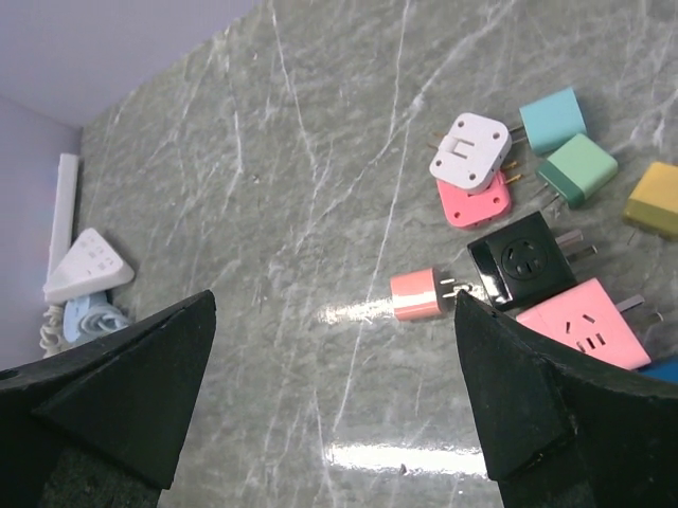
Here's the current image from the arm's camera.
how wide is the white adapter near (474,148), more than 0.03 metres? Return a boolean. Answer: true
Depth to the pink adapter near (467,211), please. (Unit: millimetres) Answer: Estimated at 372 millimetres.
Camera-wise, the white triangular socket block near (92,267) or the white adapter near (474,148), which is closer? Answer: The white adapter sits closer.
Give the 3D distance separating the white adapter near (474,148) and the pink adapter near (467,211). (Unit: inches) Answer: Straight line: 2.1 inches.
